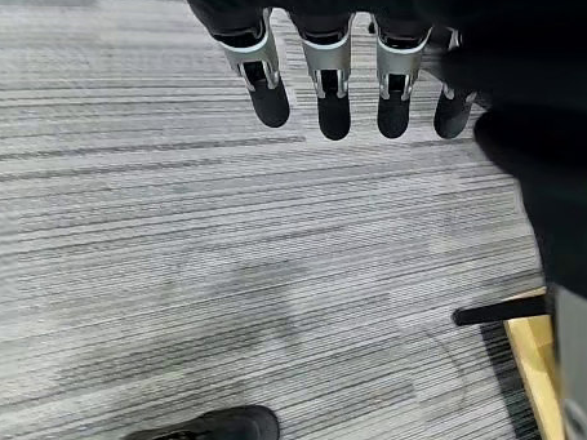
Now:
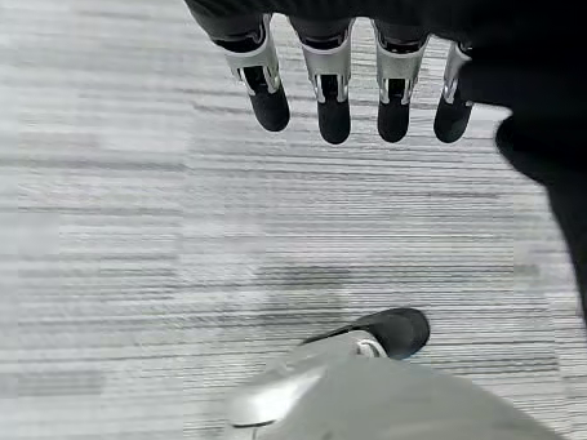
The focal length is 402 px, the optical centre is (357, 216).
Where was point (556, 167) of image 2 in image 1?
on the gripper
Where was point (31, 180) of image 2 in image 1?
out of view
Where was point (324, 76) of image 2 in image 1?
on the gripper
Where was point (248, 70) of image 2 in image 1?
on the gripper
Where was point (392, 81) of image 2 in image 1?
on the gripper
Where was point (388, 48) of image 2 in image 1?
on the gripper
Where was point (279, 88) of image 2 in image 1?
on the gripper
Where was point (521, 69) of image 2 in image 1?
on the gripper
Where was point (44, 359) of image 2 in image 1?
out of view
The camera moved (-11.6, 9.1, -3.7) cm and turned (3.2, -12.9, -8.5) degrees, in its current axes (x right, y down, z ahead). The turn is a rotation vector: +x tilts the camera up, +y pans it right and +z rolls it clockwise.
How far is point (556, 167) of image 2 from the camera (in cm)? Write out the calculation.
In image 1: it moves with the camera, so can't triangulate
Depth: about 6.4 cm
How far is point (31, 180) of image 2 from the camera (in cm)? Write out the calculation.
In image 1: out of view, so can't triangulate
Depth: about 55.7 cm
